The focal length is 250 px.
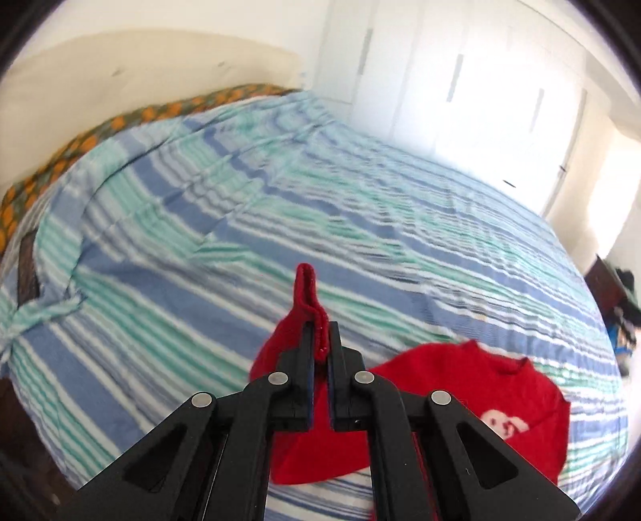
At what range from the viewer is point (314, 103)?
1.012 m

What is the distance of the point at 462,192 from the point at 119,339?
1223mm

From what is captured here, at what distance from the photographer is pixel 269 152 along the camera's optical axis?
0.655 m

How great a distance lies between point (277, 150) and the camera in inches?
27.08

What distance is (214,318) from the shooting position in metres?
0.306

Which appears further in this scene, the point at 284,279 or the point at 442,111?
the point at 442,111

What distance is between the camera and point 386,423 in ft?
0.170

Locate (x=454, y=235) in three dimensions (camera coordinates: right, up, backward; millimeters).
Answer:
(383, 83, -614)

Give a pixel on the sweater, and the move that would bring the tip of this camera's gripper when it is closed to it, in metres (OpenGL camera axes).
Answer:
(475, 382), offset (0.234, -0.139, -0.151)

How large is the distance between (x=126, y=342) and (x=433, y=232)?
2.271 ft

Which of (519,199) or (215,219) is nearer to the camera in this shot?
(215,219)

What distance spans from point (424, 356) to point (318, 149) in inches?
31.76

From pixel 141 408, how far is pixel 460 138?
2.397m

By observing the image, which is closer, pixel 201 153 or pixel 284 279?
pixel 284 279

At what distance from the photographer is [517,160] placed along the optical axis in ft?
4.963

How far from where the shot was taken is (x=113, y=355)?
0.223 meters

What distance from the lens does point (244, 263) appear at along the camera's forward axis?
0.377 metres

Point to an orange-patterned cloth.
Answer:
(80, 140)

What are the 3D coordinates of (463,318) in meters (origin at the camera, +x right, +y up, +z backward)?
(0.264, -0.097, -0.384)
